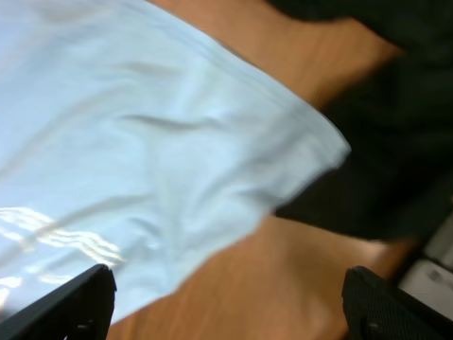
### How much should the hand move in the plane perpendicular to the gripper's axis to point right at the black garment @ column 433, row 119 in inches? Return JSON. Positive means right and down.
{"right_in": 7, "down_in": 0}

### How far off is the fabric @ column 122, row 146 from whoever took this picture in inches? Return JSON.
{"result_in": 11}

### How far forward until the jaws are level with the black garment @ column 433, row 119 in inches? Return JSON.
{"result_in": 7}

### Q: lateral offset of the fabric @ column 122, row 146 from the end effector's fingertips. In inches, please. Return JSON. Use signs: + is right.
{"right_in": -4}

